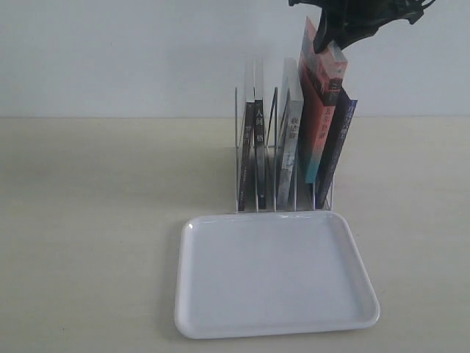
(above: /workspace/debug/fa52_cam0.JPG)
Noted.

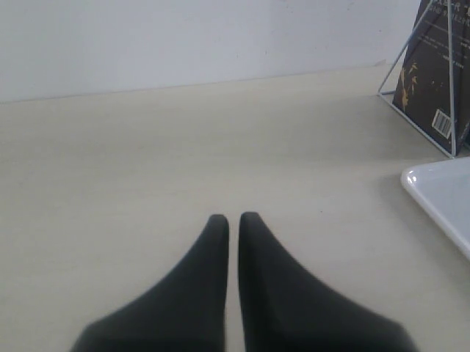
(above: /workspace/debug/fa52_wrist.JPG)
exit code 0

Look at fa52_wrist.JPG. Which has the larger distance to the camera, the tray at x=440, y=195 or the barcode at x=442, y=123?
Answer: barcode
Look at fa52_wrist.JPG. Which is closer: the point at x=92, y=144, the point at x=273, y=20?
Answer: point at x=92, y=144
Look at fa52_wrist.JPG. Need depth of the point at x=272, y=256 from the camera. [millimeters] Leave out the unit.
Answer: 89
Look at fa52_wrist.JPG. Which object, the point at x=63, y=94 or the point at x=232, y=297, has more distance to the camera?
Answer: point at x=63, y=94
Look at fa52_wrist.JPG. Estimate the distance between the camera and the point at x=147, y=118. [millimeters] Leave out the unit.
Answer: 577
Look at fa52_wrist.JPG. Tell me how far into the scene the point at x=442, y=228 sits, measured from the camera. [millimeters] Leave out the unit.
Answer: 350
